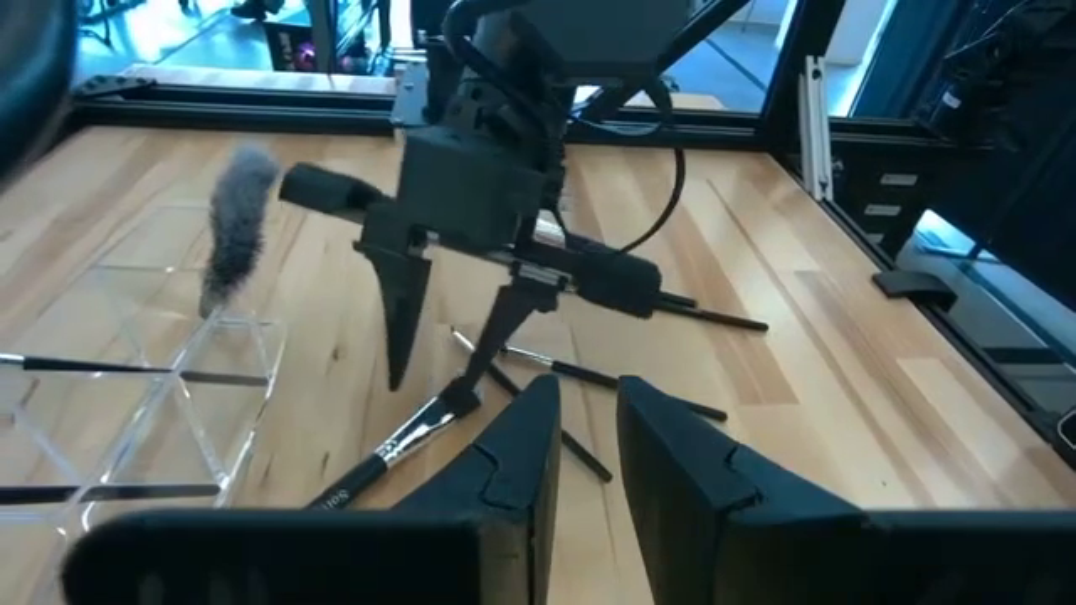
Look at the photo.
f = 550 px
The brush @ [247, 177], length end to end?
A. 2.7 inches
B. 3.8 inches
A
